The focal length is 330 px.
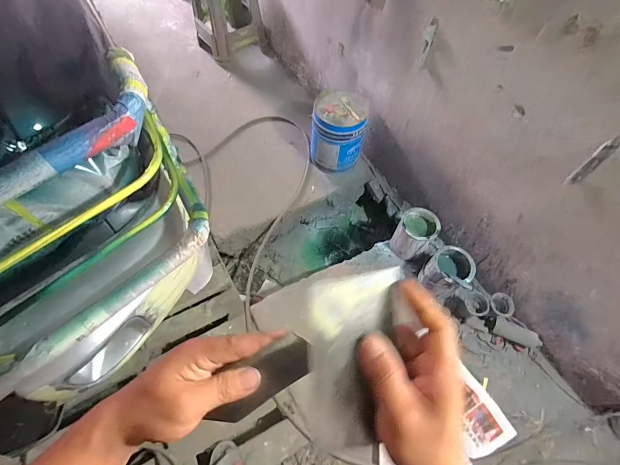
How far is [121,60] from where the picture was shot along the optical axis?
0.516 metres

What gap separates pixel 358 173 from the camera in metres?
1.902

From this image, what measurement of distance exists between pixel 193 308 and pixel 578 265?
56.64 inches

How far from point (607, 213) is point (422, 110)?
73.6 centimetres

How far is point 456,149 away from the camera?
1.320 meters

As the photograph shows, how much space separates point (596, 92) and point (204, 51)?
227.2 cm

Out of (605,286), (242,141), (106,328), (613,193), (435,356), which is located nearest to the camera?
(435,356)

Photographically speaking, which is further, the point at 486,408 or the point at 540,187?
the point at 486,408

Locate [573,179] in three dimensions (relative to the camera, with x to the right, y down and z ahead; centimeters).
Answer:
(74.6, -15.0, 93.6)

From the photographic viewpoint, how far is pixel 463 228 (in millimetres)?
1468

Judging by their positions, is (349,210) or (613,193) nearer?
(613,193)

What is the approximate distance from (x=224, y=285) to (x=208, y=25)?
1.832 meters

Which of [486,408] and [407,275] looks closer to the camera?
[486,408]

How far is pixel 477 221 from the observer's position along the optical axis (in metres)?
1.378

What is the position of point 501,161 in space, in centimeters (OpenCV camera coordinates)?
(66.8, -24.7, 115.2)

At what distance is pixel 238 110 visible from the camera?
6.872 ft

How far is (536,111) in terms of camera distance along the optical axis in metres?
0.957

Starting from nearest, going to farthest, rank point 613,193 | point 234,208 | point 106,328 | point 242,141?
1. point 106,328
2. point 613,193
3. point 234,208
4. point 242,141

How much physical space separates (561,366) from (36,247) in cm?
168.3

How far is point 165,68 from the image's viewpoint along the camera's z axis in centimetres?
215.6

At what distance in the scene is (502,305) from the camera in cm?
137.0

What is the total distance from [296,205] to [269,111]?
2.480 ft

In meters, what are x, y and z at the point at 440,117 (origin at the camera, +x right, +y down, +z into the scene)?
(0.519, -0.454, 1.308)
